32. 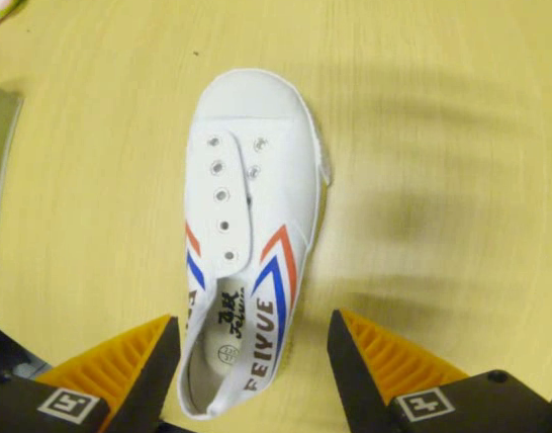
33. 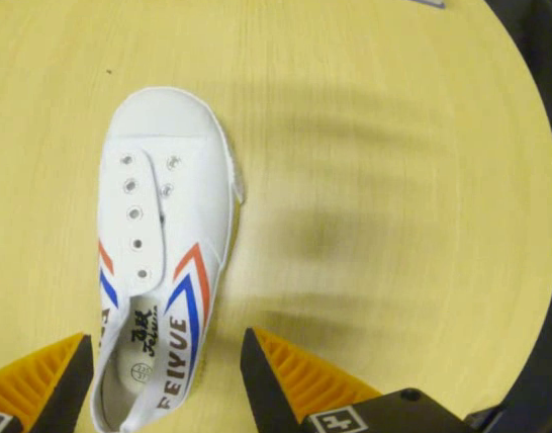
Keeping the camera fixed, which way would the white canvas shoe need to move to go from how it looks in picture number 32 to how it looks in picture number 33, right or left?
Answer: Left
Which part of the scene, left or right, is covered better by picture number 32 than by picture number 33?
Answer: Left
